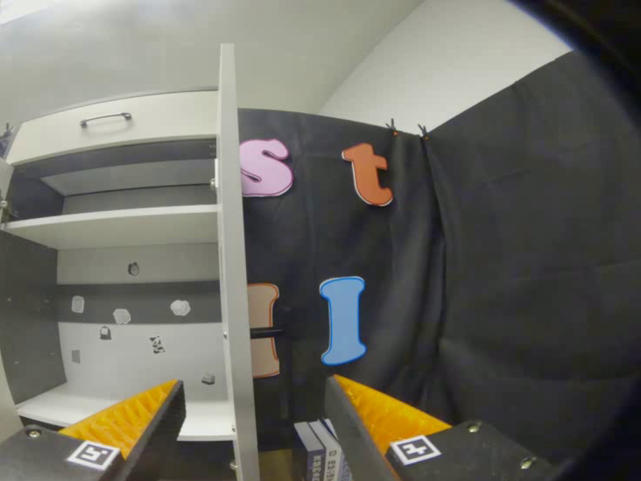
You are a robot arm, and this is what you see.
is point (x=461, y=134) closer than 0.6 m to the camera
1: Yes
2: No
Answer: 2
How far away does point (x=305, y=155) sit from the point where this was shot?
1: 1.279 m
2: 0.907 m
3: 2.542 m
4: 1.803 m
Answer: 2
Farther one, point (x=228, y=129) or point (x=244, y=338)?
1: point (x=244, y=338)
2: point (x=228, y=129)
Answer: 2
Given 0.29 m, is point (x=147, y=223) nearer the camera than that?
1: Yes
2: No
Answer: 2
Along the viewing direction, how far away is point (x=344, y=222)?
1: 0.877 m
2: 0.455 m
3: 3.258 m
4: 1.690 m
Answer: 1
